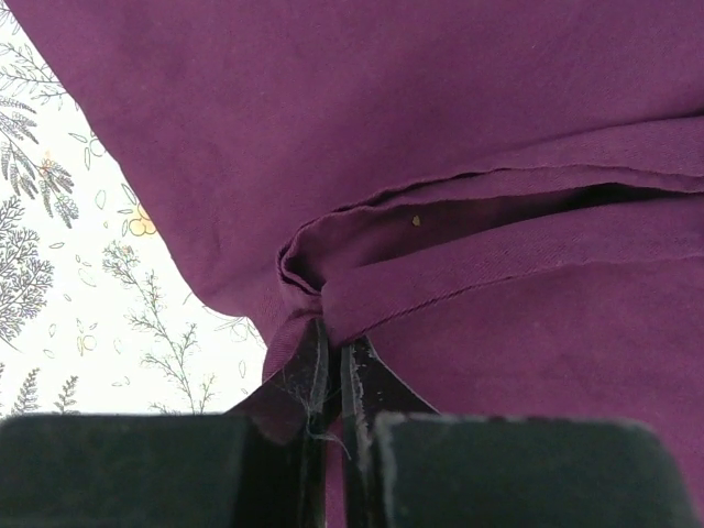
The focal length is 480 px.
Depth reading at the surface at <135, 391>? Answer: About 231 millimetres from the camera.
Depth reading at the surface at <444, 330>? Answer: 180 millimetres or so.
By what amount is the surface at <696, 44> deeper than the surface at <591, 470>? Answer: Depth difference is 123 millimetres.
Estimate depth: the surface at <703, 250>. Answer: Roughly 162 millimetres.
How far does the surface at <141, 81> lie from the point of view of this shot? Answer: About 209 millimetres from the camera.
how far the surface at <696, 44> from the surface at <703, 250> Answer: 66 millimetres or so.
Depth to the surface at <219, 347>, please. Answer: About 230 millimetres from the camera.
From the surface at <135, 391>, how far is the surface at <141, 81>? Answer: Close to 146 millimetres.
